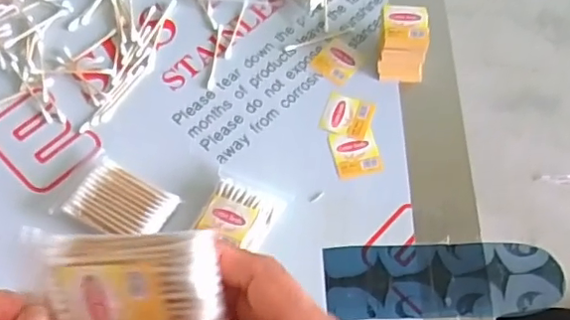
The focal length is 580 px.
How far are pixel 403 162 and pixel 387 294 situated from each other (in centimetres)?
11.6

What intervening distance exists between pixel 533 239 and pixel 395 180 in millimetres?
548

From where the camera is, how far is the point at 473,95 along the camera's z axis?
1.075m

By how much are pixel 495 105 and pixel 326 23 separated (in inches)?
23.34

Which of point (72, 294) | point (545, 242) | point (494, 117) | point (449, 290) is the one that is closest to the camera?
point (72, 294)

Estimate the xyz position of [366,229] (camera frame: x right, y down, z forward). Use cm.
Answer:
(6.8, 5.8, 47.7)

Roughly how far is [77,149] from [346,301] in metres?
0.264

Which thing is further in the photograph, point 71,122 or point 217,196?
point 71,122

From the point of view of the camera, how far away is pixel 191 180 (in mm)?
491

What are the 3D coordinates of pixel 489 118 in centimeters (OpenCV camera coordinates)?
(37.7, -7.6, 104.9)

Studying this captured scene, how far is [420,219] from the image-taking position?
487 millimetres

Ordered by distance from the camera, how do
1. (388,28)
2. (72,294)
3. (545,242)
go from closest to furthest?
1. (72,294)
2. (388,28)
3. (545,242)

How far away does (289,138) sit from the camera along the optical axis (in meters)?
0.515

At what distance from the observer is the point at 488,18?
1.116 m

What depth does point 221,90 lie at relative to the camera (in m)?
0.536

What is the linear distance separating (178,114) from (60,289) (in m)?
0.289

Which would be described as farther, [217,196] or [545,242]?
[545,242]

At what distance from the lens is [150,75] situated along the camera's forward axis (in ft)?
1.778

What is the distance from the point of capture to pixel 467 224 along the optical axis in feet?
1.558

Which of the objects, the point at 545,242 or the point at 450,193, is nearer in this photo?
the point at 450,193

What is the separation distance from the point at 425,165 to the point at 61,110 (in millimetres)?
329

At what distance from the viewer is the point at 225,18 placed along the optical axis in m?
0.568

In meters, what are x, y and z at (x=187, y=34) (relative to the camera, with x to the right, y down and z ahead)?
(-0.094, -0.120, 0.562)
